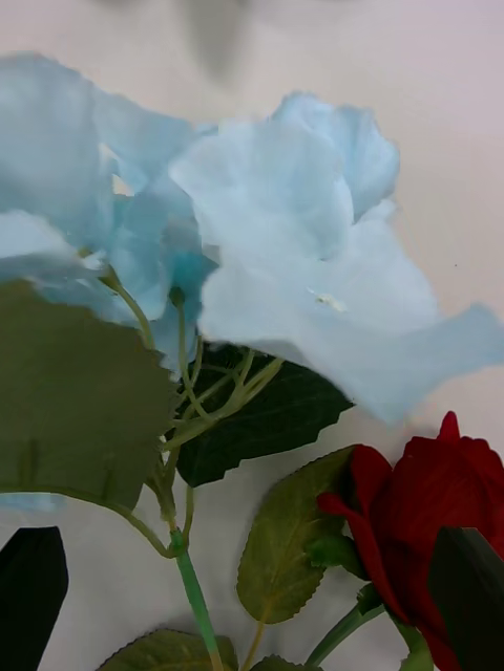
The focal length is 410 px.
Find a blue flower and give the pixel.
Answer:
(273, 232)

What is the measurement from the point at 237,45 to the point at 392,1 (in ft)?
0.276

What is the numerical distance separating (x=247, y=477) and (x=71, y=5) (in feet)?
0.701

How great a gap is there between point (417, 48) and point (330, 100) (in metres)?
0.056

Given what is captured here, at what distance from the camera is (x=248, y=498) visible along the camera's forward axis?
0.570 feet

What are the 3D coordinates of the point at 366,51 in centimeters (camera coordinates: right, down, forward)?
(5.7, -13.8, 19.7)

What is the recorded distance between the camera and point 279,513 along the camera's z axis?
166 millimetres

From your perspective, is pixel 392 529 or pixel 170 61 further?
pixel 170 61

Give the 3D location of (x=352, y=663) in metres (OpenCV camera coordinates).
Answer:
(0.045, 0.144, 0.178)

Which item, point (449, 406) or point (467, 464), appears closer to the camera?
point (467, 464)

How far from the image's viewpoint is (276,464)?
177 millimetres

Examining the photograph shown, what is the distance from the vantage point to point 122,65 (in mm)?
175

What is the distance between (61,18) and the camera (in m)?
0.171

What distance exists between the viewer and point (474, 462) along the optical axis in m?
0.135

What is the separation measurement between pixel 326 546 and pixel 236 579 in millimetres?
44

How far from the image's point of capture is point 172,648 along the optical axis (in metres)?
0.161

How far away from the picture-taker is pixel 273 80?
7.37 inches

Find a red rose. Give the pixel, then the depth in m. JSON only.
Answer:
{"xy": [419, 515], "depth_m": 0.132}
